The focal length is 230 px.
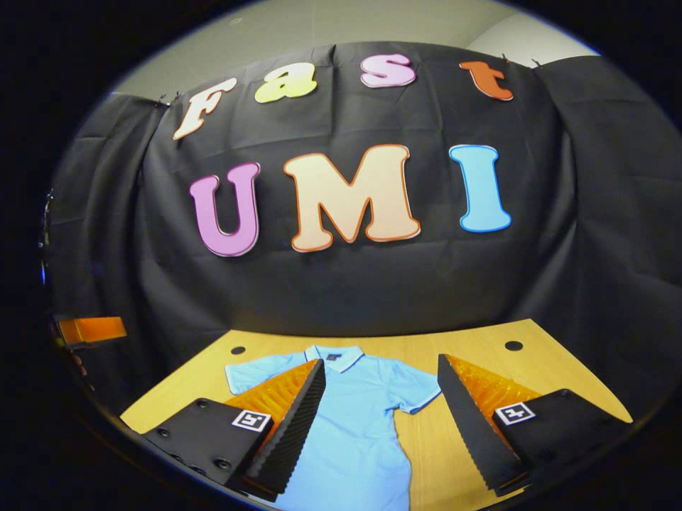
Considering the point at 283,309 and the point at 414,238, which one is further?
the point at 283,309

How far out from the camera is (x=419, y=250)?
1.931 feet

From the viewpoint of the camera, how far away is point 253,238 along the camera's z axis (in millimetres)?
642

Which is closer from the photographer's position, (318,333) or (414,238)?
(414,238)

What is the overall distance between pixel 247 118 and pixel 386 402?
976 millimetres

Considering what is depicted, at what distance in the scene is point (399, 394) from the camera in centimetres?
39.0

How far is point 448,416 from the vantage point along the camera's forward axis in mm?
288

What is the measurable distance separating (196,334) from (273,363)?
0.439m

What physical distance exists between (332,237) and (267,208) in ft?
0.716

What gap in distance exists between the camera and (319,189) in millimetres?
605

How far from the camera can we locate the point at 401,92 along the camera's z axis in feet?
1.820

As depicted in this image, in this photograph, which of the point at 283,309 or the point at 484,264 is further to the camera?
the point at 283,309

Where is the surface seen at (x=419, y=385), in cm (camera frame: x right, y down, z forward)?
(16.1, 32.9, 40.7)

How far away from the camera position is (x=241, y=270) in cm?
67.9

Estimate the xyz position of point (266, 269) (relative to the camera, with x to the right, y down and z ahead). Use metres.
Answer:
(-0.229, 0.046, 0.670)

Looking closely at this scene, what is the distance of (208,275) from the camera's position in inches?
25.95

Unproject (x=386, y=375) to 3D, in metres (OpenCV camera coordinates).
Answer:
(0.098, 0.325, 0.467)

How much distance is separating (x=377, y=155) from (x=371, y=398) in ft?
2.256

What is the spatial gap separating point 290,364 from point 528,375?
609mm

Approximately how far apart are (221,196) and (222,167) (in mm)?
105

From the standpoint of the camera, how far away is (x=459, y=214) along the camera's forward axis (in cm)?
55.9
